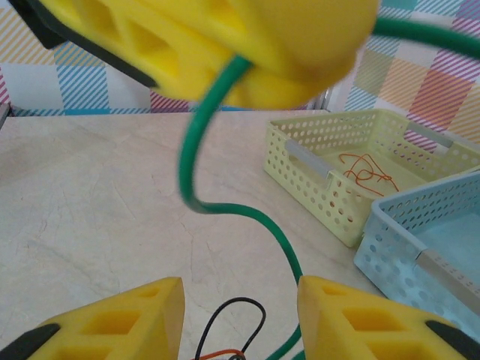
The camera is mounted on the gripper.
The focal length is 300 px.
If x were measured leftward from the right edge, which of the light blue basket located at (418,253) and the image centre would have the higher x, the centre or the object?
the centre
Panning which way, left or right, would be a mistake if you want the light blue basket located at (418,253) centred in the shot?
left
